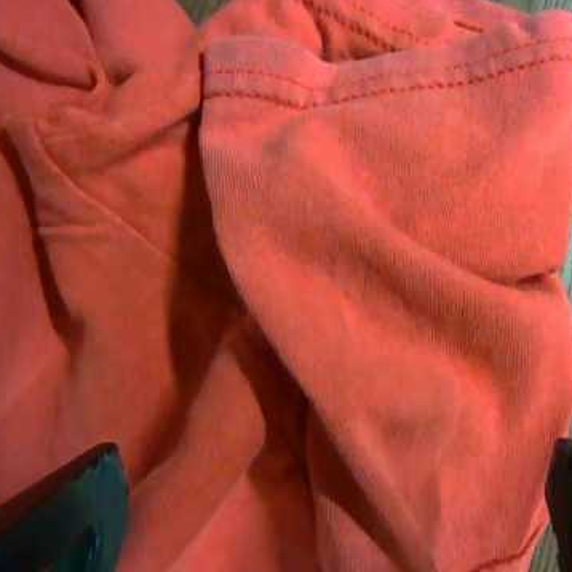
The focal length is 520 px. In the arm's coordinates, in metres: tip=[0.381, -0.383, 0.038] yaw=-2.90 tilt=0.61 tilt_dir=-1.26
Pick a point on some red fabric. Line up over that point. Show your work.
Red fabric: at (341, 325)
Spot straight below the gripper: (337, 459)
Gap right in the picture: about 0.001 m
Gap up in the picture: about 0.028 m
Picture right, in the arm's axes = (cos(yaw), sin(yaw)) = (cos(-2.90), sin(-2.90)) = (-0.971, -0.239)
Picture up, in the arm's axes = (-sin(yaw), cos(yaw)) = (0.239, -0.971)
Move = gap right * picture right + gap up * picture up = 0.001 * (-0.971, -0.239) + 0.028 * (0.239, -0.971) = (0.006, -0.027) m
Goal = tip + move = (0.381, -0.383) + (0.006, -0.027) = (0.387, -0.410) m
Distance to move = sqrt(0.006^2 + (-0.027)^2) = 0.028 m
Lined up before the move (within 0.02 m)? 0.028 >= 0.02, so no
